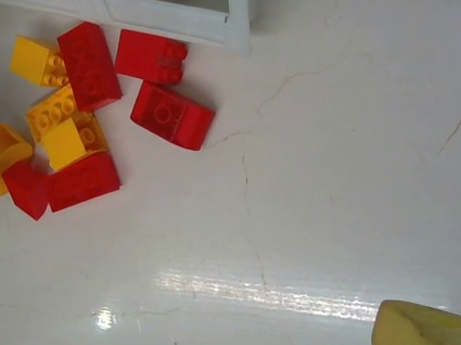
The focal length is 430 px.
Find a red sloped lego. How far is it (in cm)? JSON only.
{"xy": [84, 48], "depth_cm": 33.6}
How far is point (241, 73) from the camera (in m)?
0.302
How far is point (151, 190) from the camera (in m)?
0.348
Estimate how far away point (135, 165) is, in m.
0.352
